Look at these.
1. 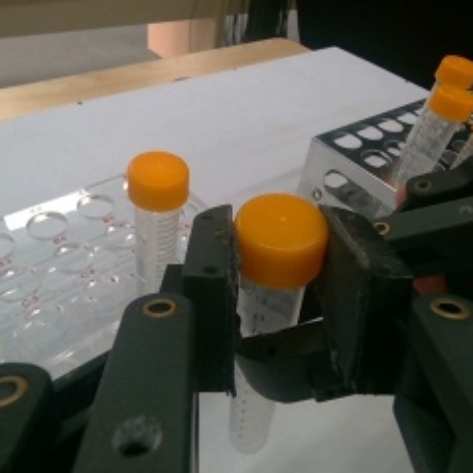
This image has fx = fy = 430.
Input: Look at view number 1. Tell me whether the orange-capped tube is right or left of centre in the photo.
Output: Left
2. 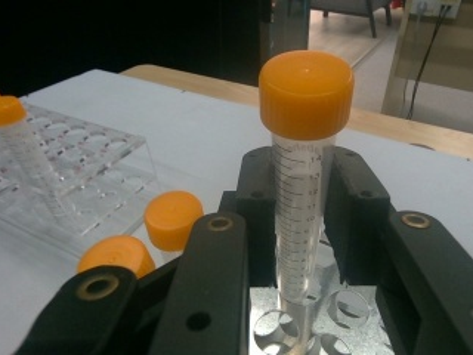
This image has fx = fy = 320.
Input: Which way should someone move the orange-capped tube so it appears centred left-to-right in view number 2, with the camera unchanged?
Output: Right
